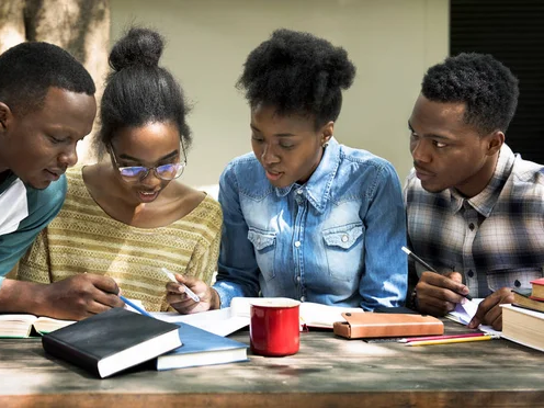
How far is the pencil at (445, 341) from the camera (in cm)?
240.0
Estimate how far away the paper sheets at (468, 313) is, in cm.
279.7
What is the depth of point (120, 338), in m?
2.092
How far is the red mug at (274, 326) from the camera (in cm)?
221.3
